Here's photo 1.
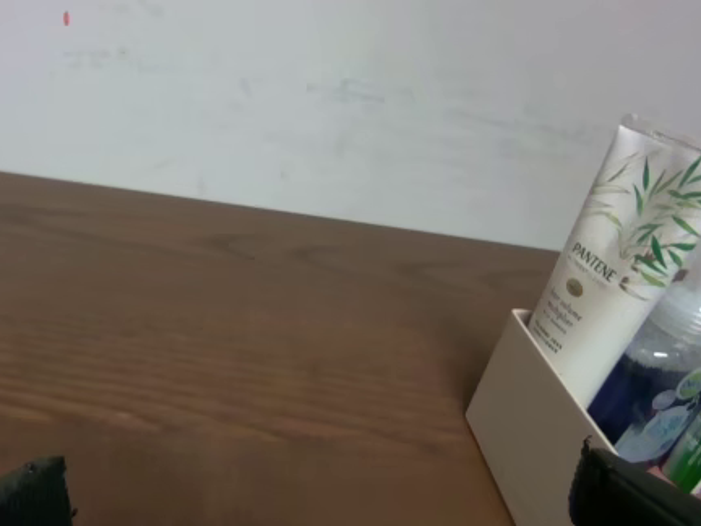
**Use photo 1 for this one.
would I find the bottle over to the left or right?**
right

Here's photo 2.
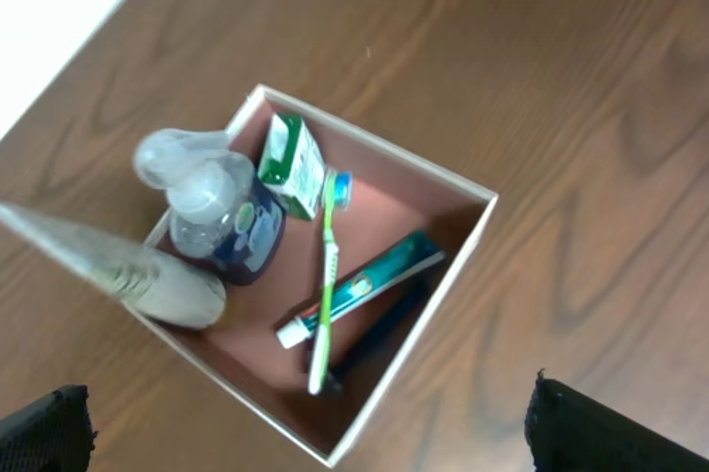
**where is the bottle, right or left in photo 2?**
left

